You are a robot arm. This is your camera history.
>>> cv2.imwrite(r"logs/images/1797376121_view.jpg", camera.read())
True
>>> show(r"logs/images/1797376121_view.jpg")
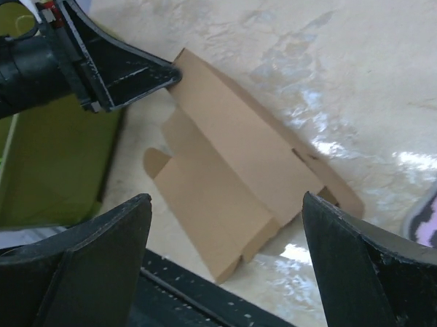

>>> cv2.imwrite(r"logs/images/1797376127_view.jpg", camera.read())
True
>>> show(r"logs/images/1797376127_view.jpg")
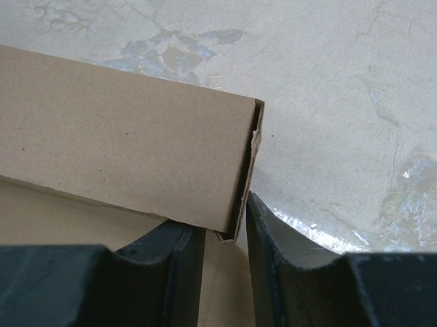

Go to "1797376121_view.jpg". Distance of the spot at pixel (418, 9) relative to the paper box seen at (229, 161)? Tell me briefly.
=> Just about 228 millimeters.
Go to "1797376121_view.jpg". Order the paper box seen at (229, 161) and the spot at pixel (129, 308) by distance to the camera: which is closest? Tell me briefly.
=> The nearer one is the spot at pixel (129, 308).
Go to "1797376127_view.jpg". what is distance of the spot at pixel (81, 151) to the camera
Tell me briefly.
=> It's 101 millimeters away.
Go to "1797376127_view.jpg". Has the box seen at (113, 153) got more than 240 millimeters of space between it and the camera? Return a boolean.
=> false
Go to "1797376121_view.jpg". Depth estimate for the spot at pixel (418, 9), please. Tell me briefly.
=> Estimated at 260 millimeters.
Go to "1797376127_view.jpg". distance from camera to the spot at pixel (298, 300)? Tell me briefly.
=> About 52 millimeters.
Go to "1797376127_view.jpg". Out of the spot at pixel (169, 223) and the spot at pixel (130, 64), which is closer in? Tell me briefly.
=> The spot at pixel (169, 223) is the nearer one.
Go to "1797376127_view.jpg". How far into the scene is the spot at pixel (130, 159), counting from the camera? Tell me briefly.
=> 99 millimeters from the camera.
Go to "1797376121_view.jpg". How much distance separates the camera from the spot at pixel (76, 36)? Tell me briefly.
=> Looks like 240 millimeters.
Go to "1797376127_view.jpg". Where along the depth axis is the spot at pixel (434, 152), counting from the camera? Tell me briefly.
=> Depth: 186 millimeters.
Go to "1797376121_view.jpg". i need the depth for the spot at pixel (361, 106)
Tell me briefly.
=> Approximately 278 millimeters.
